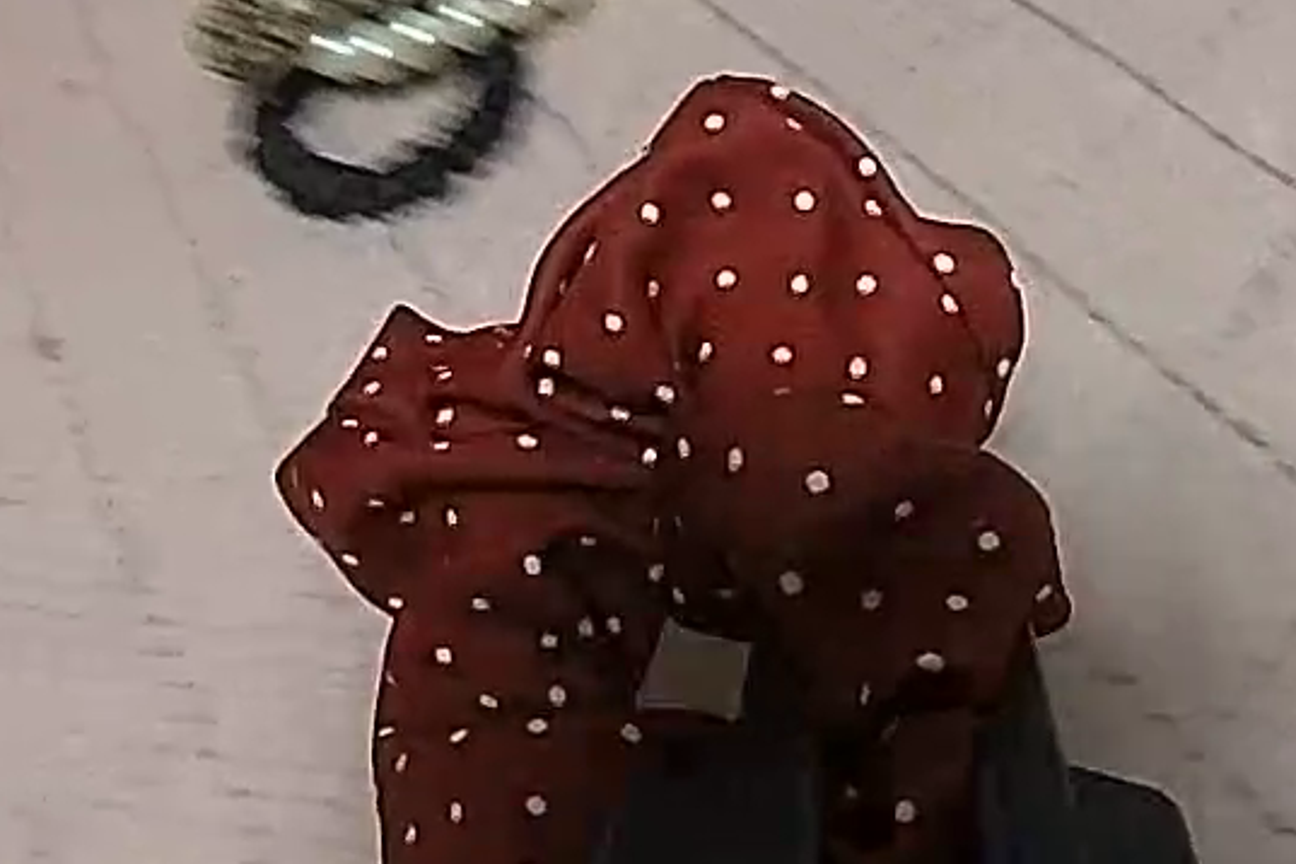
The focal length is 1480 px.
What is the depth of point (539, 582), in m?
0.125
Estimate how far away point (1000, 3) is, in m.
0.237
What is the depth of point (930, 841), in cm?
10.4
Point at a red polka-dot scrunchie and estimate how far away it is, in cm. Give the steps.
Location: (705, 394)
Endpoints: (387, 638), (1034, 487)
Size in pixels = sqrt((1034 - 387)**2 + (638 - 487)**2) = 664 px
True size ~ 5.9 cm
Distance from the camera = focal length * true size / size in pixels = 1480 * 5.9 / 664 = 13.2 cm
